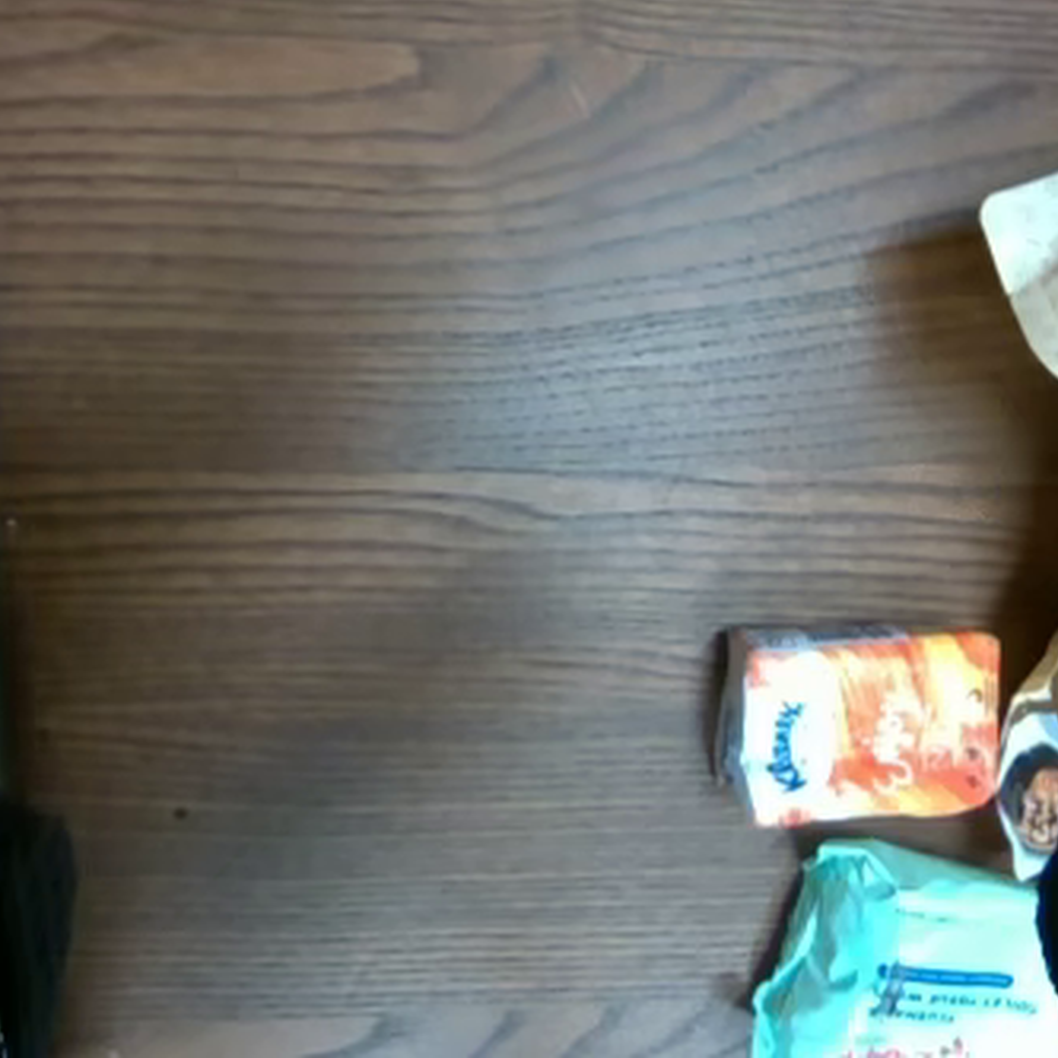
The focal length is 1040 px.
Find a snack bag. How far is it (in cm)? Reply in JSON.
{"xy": [856, 706], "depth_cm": 29.0}
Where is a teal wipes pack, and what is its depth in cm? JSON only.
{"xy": [907, 980], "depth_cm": 29.4}
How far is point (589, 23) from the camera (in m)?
0.300
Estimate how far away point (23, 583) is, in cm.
29.0
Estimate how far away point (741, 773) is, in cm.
29.2
